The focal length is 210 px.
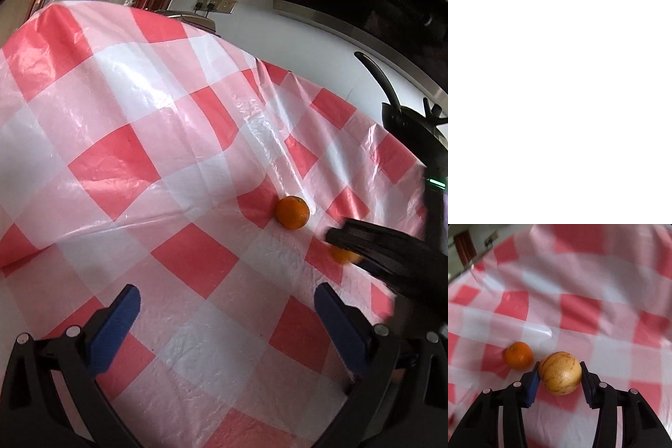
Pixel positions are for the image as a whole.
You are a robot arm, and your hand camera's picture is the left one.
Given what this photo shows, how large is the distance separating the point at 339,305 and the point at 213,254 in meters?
0.118

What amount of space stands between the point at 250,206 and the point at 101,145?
0.163 meters

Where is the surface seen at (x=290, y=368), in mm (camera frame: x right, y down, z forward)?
(48, 106, 124)

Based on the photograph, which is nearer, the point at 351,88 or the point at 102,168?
the point at 102,168

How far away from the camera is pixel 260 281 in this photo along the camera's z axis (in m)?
0.176

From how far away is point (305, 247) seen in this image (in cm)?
23.6

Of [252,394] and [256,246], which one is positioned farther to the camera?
[256,246]

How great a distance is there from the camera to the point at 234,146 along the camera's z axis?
185 mm

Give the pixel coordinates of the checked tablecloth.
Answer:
(118, 172)

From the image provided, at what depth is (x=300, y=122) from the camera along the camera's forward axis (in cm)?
26.6

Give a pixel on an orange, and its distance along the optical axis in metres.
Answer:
(293, 212), 0.230 metres

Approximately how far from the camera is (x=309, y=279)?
199mm

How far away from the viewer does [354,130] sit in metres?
0.230

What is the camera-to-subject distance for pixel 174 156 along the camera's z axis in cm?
15.5

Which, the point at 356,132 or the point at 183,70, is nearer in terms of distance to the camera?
the point at 183,70

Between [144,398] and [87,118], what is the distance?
171 millimetres

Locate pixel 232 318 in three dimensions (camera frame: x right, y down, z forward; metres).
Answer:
(0.006, 0.068, 0.143)

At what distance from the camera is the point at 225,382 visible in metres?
0.105

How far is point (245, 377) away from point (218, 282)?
0.076 metres
